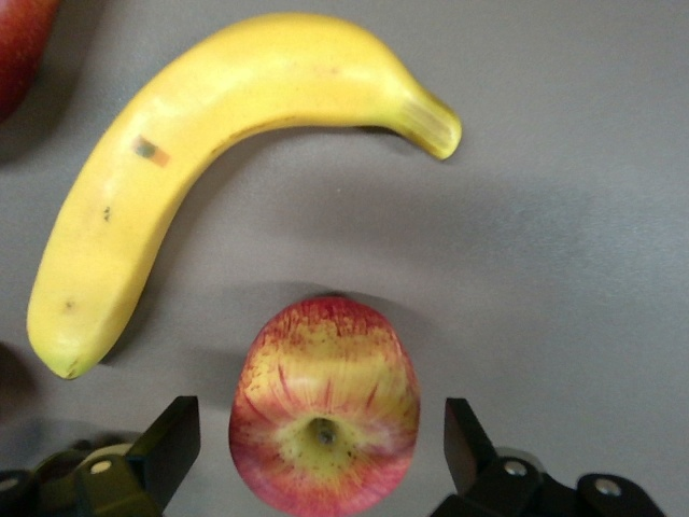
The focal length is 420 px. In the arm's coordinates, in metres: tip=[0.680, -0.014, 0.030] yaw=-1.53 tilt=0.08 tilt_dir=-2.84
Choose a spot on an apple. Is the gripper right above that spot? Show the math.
Apple: pixel (324, 419)
Going straight down, the gripper lands at: (321, 420)
Gap right in the image ≈ 0.003 m
Gap up in the image ≈ 0.015 m
Image right, in the arm's axes = (cos(yaw), sin(yaw)) = (cos(-1.53), sin(-1.53)) = (0.041, -0.999)
Image up, in the arm's axes = (-sin(yaw), cos(yaw)) = (0.999, 0.041)
Move = gap right × image right + gap up × image up = 0.003 × (0.041, -0.999) + 0.015 × (0.999, 0.041) = (0.015, -0.002) m
Goal = tip + move = (0.680, -0.014) + (0.015, -0.002) = (0.695, -0.016) m
Distance to move = √(0.015² + (-0.002)²) = 0.015 m
Lined up (within 0.02 m)? 0.015 < 0.02, so yes
